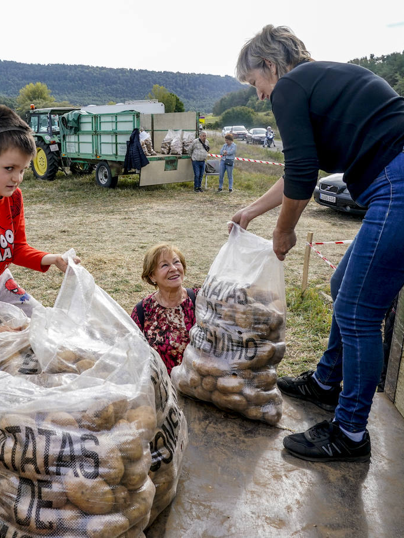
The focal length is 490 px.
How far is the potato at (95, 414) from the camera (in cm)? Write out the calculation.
Endpoints: (79, 420), (115, 420)
Physical size ≈ 9.4 cm
Size in pixels = 115 - 79 = 36 px
Distance from the camera = focal length · physical size / size in pixels = 490 · 9.4 / 36 = 127.9 cm
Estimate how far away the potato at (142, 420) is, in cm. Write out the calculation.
Endpoints: (149, 406), (149, 440)
Physical size ≈ 9.5 cm
Size in pixels = 440 - 406 = 34 px
Distance from the camera = focal length · physical size / size in pixels = 490 · 9.5 / 34 = 136.9 cm
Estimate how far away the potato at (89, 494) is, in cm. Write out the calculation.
Endpoints: (66, 494), (114, 494)
Physical size ≈ 11.6 cm
Size in pixels = 114 - 66 = 48 px
Distance from the camera = focal length · physical size / size in pixels = 490 · 11.6 / 48 = 118.4 cm
